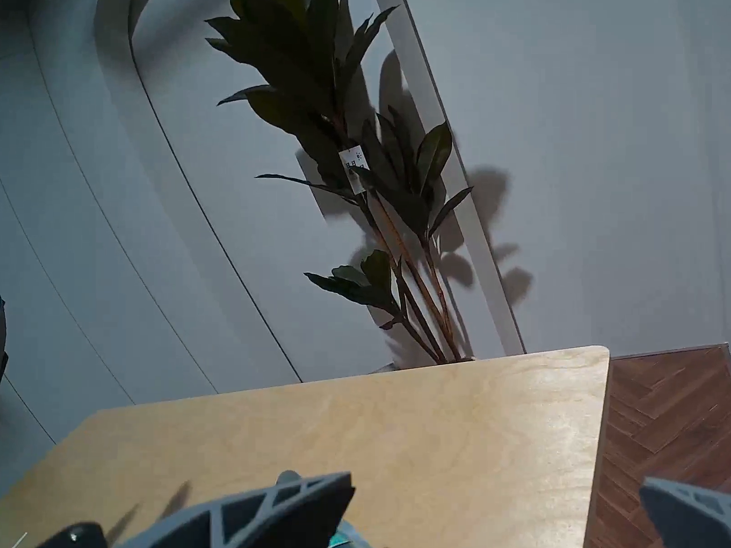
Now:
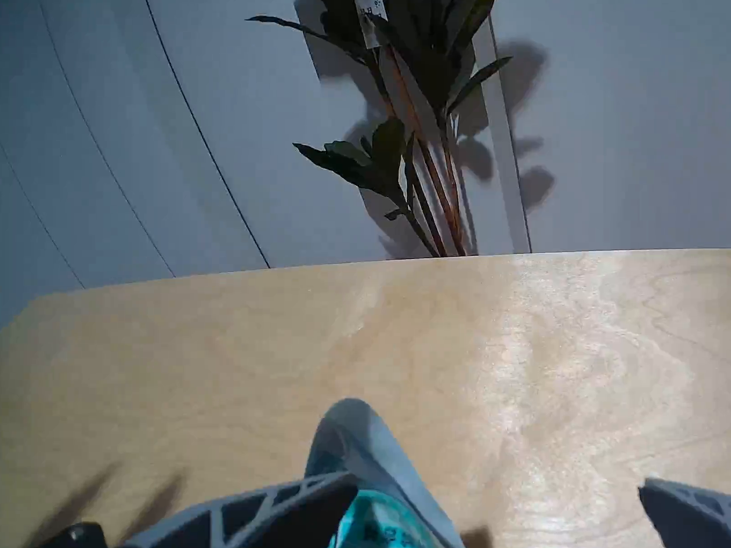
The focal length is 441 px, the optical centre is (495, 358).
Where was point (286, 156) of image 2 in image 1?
[302, 283]
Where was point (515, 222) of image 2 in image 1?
[499, 317]
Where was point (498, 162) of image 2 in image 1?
[477, 271]
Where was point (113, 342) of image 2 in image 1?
[157, 447]
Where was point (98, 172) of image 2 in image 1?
[140, 300]
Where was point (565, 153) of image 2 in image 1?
[538, 254]
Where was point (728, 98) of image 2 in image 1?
[668, 188]
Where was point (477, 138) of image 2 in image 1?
[457, 253]
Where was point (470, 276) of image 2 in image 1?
[387, 386]
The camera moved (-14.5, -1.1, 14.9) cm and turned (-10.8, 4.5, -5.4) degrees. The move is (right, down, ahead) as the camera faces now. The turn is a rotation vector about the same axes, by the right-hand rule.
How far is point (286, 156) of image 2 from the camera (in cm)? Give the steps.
Match in image 1: (302, 283)
Lens distortion: too large to triangulate
Estimated depth: about 162.2 cm
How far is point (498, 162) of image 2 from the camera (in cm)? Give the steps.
Match in image 1: (477, 271)
Lens distortion: small
Corrected for the turn = (477, 271) rotated by (10.8, -4.5, 5.4) degrees = (453, 176)
Parallax in x = 453 - 498 = -45 px
Pixels from centre = 453 - 495 = -42 px
Depth = (focal length * move right - pixels from centre * move ahead) / parallax = (441 * (-14.5) - (-42) * 14.9) / (-45) = (-6394.5 - (-625.8)) / (-45) = -5768.7 / (-45) = 128.2 cm
